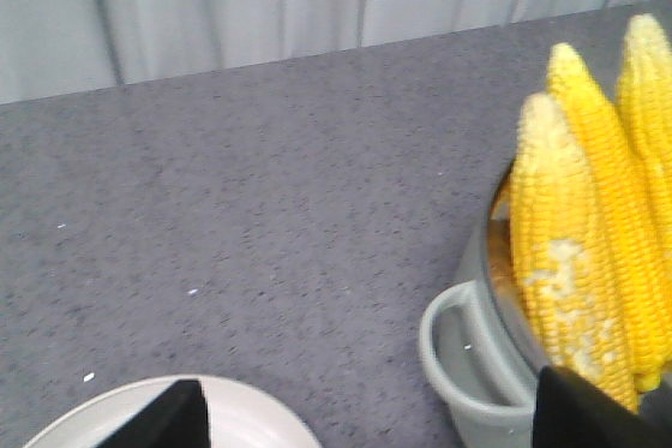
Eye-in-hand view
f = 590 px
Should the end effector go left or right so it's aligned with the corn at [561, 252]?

Right.

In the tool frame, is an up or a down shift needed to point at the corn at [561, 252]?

Down.

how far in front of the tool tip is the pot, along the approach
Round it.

14 centimetres.

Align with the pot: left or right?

Right.

